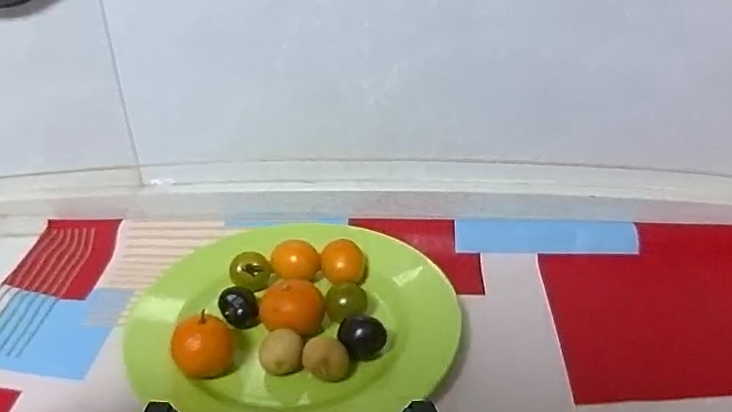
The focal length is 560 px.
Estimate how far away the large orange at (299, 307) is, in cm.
35.9
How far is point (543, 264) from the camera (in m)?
0.40
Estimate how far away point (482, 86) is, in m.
0.39
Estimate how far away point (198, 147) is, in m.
0.47
